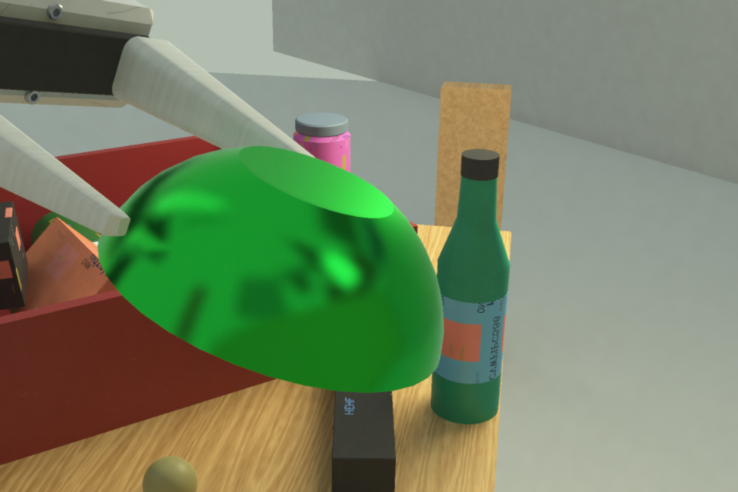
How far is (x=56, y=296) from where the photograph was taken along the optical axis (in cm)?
83.8

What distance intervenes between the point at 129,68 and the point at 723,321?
2560mm

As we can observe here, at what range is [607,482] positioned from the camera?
1918mm

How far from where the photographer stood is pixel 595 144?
4.247 meters

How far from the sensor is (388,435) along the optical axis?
709mm

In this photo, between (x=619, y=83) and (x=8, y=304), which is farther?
(x=619, y=83)

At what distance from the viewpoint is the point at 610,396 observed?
223.0cm

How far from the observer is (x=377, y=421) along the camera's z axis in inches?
28.60

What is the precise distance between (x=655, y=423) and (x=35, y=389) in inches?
66.76

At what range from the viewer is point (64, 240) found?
88.9 cm

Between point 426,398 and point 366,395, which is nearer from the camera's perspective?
point 366,395

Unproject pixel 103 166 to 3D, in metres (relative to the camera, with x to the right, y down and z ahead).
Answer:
(-0.316, -0.095, 1.107)

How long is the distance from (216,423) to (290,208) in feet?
2.068

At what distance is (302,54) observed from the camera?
5.927 meters

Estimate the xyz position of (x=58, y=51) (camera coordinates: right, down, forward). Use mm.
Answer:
(-92, -58, 276)

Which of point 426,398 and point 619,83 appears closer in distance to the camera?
point 426,398

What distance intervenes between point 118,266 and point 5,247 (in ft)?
2.196
